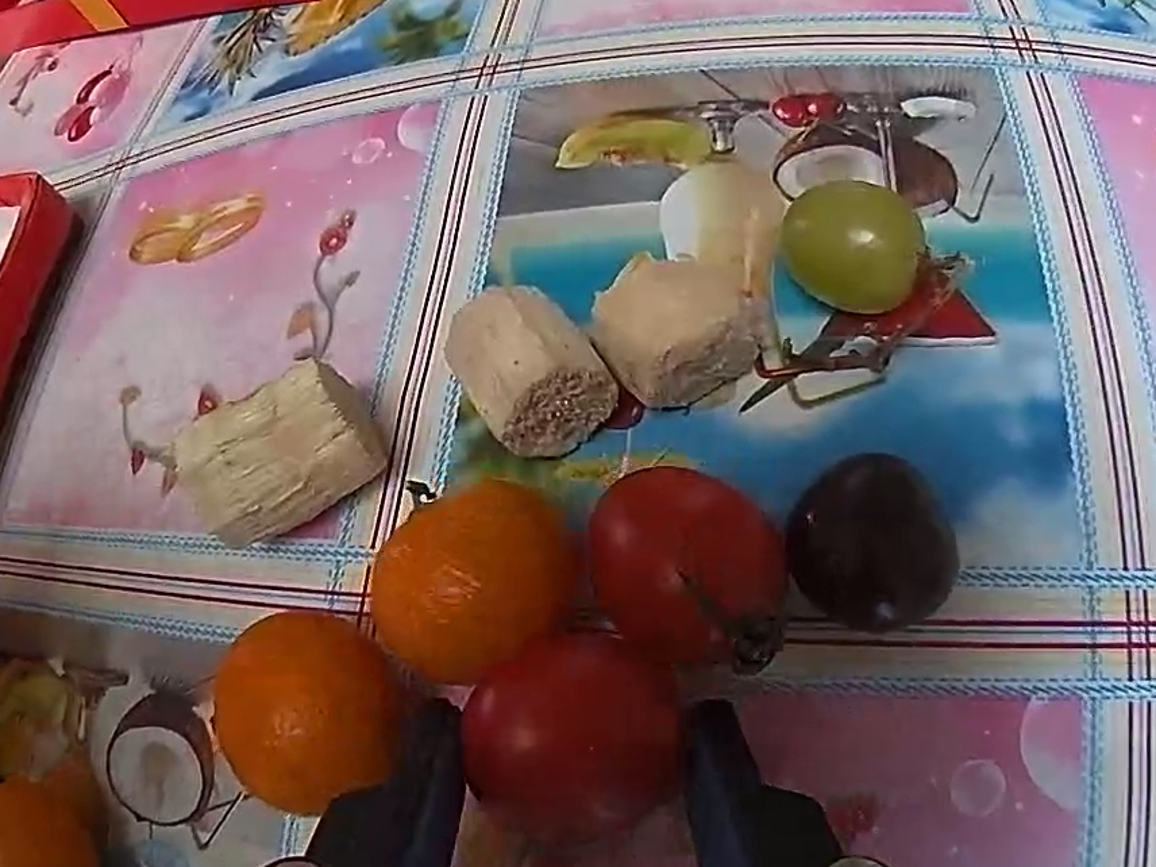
If the aim is to nudge the red tomato seen at <684, 558> so it ends up nearer the orange seen at <474, 577>, should the gripper contact the red tomato seen at <684, 558> on its left or right side from the camera's perspective?
Options: right | left
right
Which way could the red tomato seen at <684, 558> slide in the image and risk hitting the orange seen at <474, 577>, right or left?
Options: right | left
left
